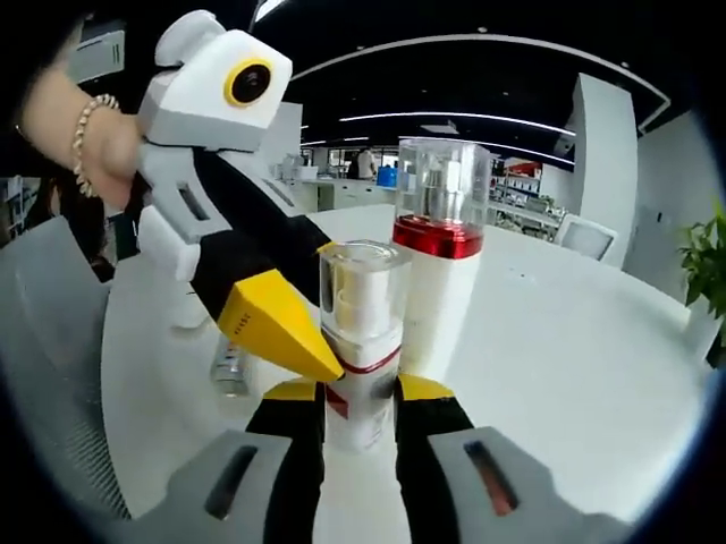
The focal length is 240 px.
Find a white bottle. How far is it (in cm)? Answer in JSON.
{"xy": [364, 272], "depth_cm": 7.2}
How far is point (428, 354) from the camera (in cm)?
11.0
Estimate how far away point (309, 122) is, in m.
5.021
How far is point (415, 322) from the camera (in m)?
0.107
